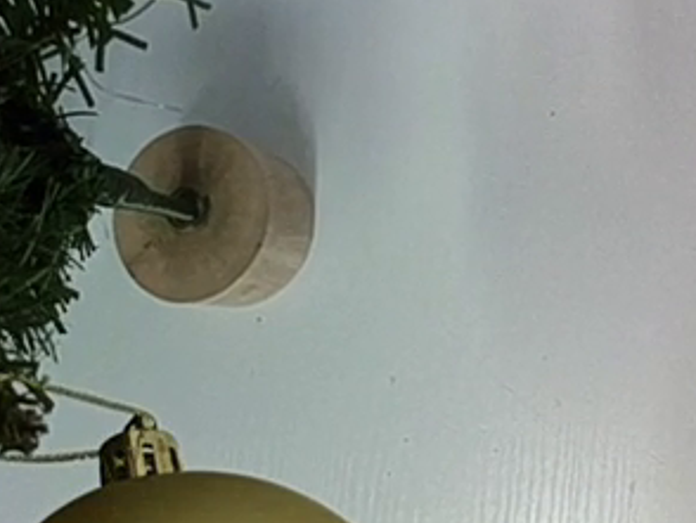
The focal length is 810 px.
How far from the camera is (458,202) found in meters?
0.341

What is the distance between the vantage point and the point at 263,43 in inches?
14.83

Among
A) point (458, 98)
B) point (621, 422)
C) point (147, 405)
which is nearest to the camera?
point (621, 422)

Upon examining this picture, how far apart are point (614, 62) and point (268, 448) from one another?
0.224 metres

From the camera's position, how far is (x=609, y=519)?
308 mm

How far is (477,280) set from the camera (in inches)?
13.19

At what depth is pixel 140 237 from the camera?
13.21 inches

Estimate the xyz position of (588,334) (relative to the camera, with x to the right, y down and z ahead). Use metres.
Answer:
(0.097, 0.030, 0.319)

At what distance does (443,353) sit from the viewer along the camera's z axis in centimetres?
33.7

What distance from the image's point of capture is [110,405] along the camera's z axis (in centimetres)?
38.6

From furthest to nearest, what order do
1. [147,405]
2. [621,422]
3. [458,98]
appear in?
[147,405], [458,98], [621,422]

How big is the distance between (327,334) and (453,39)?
0.140 metres

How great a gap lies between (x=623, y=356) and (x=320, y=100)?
0.568ft

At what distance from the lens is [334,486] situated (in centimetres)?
34.6

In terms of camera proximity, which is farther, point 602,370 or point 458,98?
point 458,98

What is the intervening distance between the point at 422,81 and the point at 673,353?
156 mm

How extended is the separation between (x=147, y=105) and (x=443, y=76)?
0.150 metres

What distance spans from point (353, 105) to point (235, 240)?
86mm

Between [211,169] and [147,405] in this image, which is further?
[147,405]

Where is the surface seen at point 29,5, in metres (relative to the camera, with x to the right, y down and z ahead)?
(-0.060, -0.049, 0.141)

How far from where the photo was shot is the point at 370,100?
0.357 m

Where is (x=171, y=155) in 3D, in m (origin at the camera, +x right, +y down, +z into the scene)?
(-0.073, -0.044, 0.331)

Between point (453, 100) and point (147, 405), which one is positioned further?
point (147, 405)
